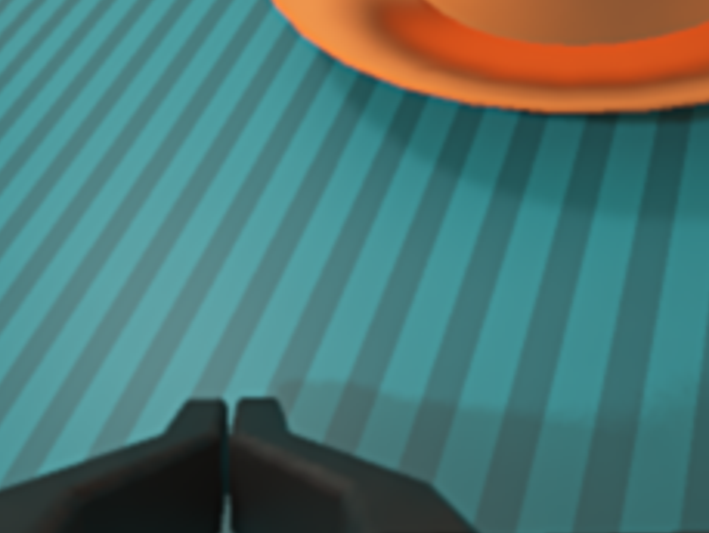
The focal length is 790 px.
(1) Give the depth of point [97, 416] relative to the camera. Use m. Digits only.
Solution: 0.174
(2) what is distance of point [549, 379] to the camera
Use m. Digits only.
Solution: 0.159
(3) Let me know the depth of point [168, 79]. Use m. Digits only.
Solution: 0.235
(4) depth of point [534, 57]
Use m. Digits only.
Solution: 0.197
